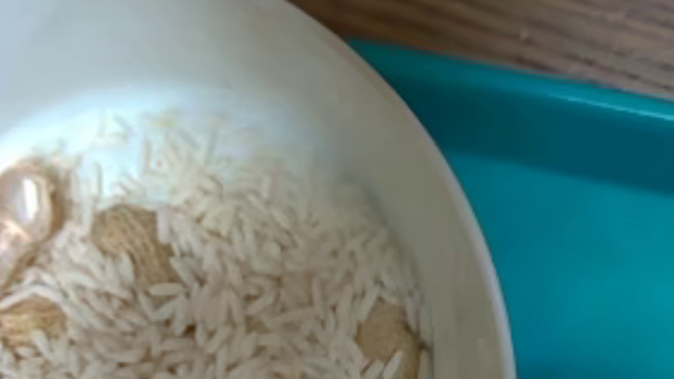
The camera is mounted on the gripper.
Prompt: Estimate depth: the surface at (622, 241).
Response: Around 13.8 centimetres.

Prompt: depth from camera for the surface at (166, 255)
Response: Somewhere near 14.0 centimetres.

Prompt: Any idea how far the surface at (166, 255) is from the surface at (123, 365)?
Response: About 2.0 centimetres, straight-line.

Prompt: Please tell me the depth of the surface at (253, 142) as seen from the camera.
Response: 14.0 centimetres.

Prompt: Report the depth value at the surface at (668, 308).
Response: It's 13.7 centimetres away.

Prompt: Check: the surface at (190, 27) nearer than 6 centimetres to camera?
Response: Nope.

